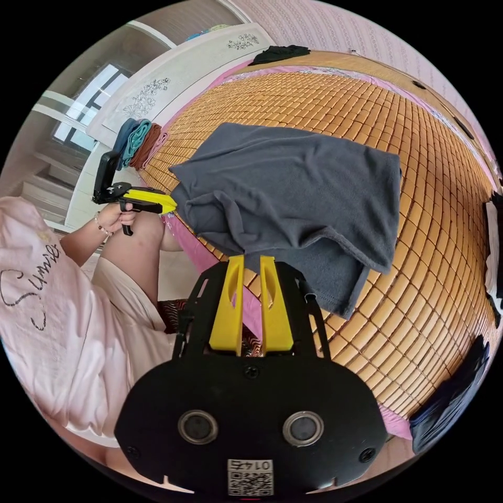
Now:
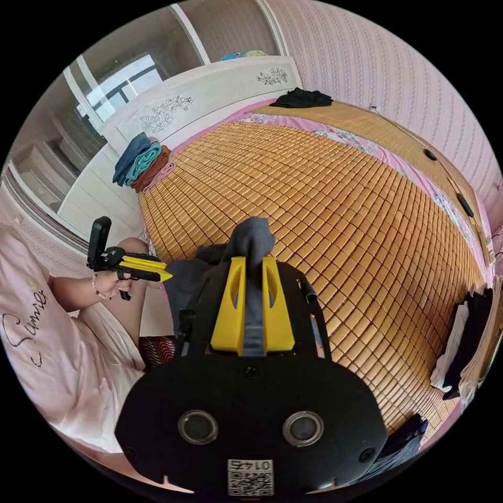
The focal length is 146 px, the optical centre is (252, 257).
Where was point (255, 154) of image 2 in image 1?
[245, 97]
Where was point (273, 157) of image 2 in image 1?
[263, 94]
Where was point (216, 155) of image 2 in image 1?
[206, 112]
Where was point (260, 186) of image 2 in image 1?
[256, 114]
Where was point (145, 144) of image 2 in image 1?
[134, 124]
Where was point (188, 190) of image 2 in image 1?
[186, 143]
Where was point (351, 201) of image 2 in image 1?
[350, 107]
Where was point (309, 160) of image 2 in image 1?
[299, 88]
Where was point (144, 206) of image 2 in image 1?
[146, 177]
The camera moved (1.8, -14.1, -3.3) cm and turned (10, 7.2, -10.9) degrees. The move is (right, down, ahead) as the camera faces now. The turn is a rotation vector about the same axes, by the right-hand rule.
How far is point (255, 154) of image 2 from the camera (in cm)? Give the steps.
Match in image 1: (245, 97)
Lens distortion: too large to triangulate
Estimated depth ≈ 49.6 cm
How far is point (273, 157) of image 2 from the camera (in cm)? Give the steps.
Match in image 1: (263, 94)
Lens distortion: too large to triangulate
Estimated depth ≈ 46.5 cm
